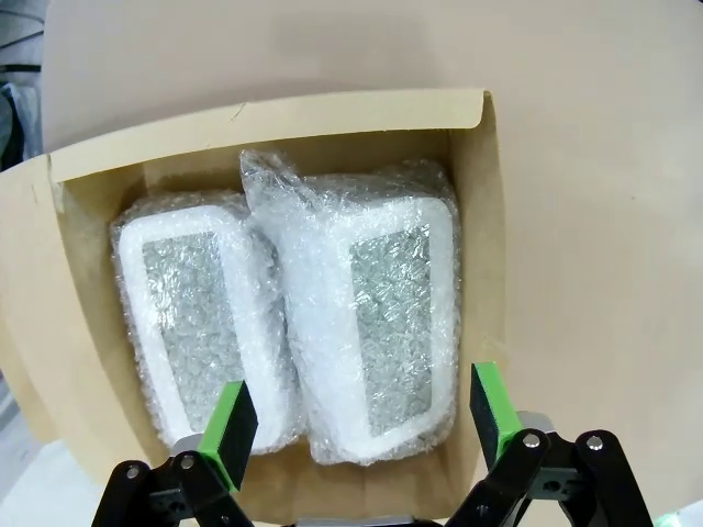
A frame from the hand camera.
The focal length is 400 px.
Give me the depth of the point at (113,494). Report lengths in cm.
7.8 cm.
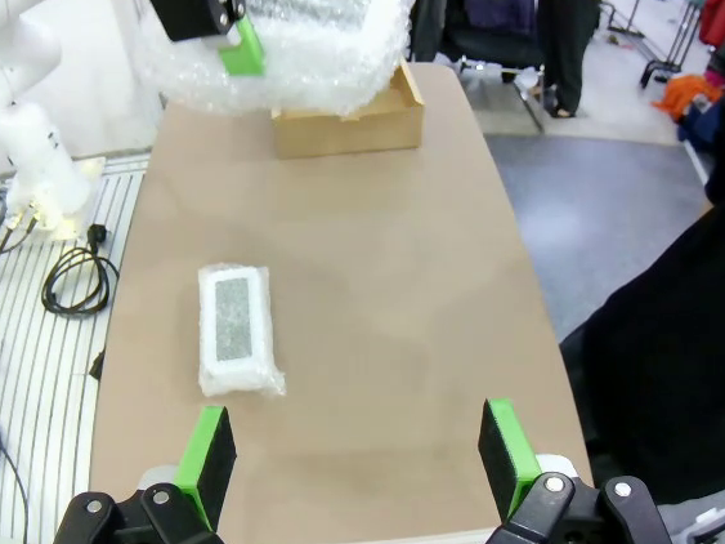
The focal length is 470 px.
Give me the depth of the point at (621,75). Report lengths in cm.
280.9 cm.
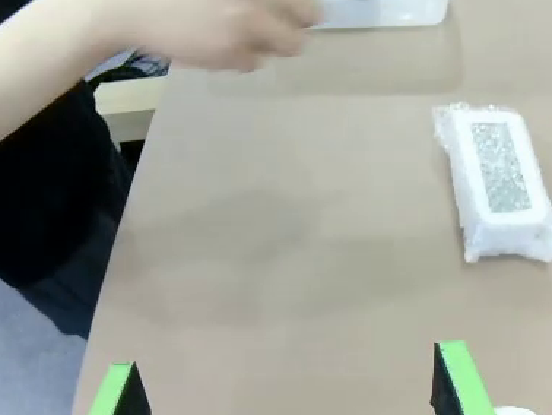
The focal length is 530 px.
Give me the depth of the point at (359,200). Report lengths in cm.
55.3 cm.
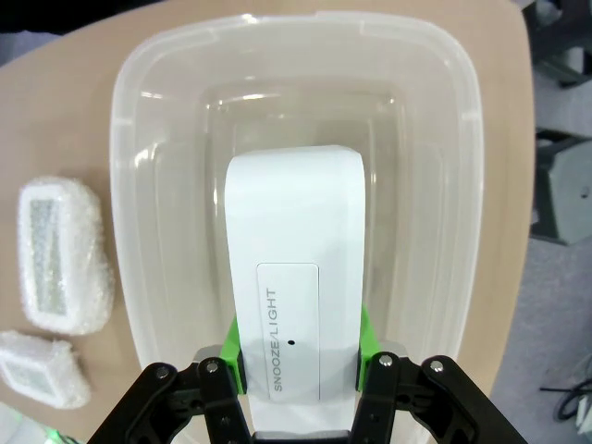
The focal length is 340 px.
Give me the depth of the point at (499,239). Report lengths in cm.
26.7 cm.
